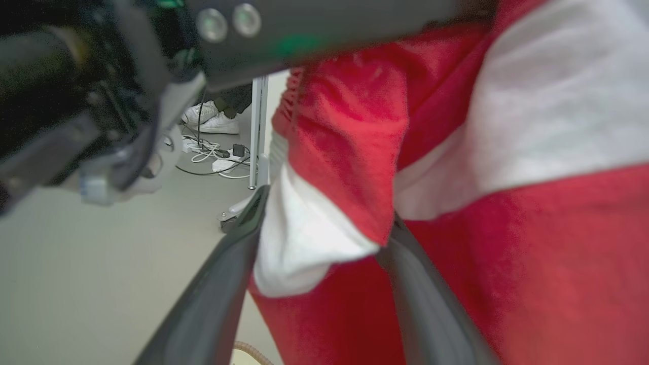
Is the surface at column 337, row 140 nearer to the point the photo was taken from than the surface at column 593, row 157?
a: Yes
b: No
b
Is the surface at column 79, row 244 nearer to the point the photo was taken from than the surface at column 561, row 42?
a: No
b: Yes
a
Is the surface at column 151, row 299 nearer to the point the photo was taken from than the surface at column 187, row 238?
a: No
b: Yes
b
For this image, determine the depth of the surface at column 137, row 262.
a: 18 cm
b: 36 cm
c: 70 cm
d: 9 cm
c
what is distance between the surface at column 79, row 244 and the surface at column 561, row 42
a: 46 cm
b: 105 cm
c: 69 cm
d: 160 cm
b
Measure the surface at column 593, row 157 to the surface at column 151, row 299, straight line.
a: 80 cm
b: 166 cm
a
